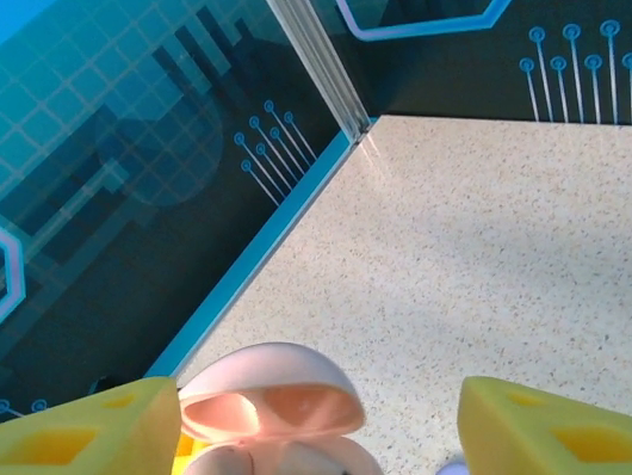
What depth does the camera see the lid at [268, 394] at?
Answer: 4.0 inches
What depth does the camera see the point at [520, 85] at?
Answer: 23.2 inches
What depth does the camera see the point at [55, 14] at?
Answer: 20.1 inches
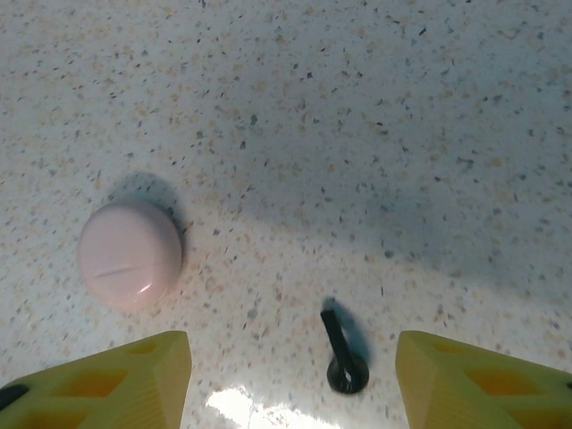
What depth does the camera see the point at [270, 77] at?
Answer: 5.9 inches
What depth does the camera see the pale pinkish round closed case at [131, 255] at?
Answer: 5.7 inches
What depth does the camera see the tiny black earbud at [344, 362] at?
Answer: 5.1 inches
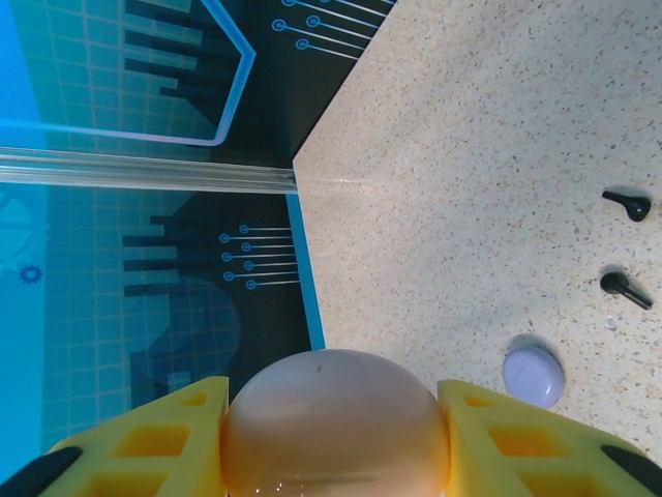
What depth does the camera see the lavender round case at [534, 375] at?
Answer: 12.6 inches
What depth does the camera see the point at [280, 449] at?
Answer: 2.8 inches
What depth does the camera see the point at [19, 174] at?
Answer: 24.7 inches
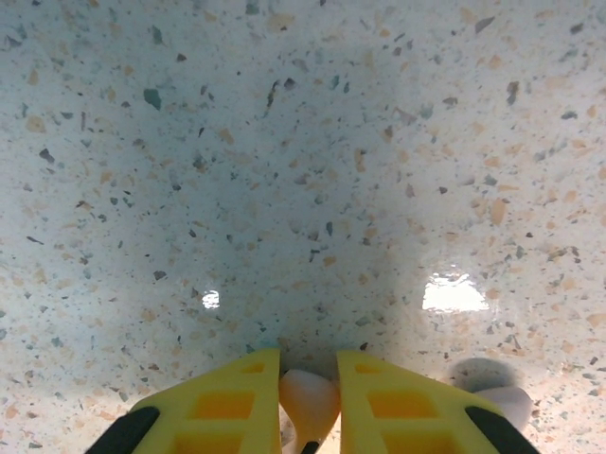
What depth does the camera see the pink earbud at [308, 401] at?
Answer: 3.4 inches
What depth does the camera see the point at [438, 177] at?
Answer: 3.1 inches
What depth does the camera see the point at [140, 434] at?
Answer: 2.2 inches
